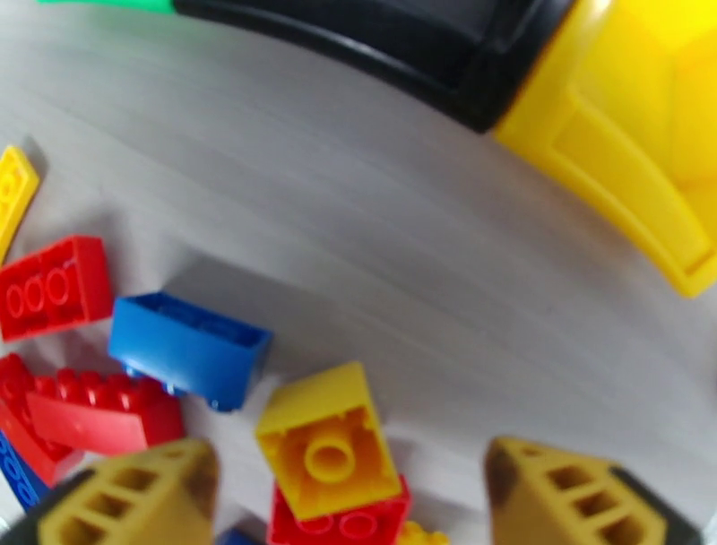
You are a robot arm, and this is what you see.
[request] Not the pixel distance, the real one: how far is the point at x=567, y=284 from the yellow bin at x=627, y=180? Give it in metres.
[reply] 0.054 metres
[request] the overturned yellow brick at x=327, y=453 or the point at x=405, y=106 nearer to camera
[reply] the overturned yellow brick at x=327, y=453
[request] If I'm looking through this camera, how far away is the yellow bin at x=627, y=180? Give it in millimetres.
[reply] 91 millimetres
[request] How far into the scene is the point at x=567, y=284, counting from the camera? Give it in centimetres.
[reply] 13.4 centimetres
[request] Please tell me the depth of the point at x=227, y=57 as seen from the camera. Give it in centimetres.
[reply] 12.5 centimetres
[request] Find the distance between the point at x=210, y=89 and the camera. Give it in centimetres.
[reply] 12.5 centimetres
